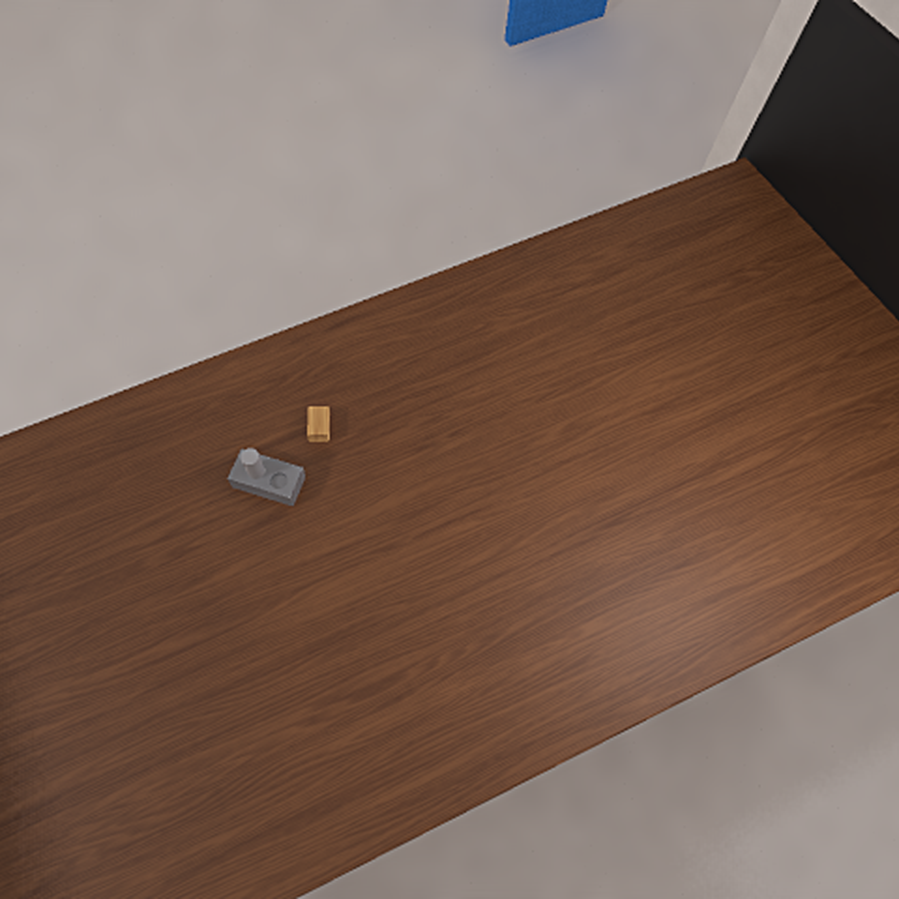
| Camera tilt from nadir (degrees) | 26° |
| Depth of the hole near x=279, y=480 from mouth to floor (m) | 0.004m |
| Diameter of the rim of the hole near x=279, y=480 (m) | 0.018m |
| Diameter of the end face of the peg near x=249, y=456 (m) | 0.018m |
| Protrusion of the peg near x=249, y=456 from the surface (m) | 0.036m |
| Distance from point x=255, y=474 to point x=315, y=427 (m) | 0.088m |
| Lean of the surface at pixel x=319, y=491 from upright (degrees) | 90° |
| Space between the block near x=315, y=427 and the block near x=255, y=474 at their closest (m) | 0.041m |
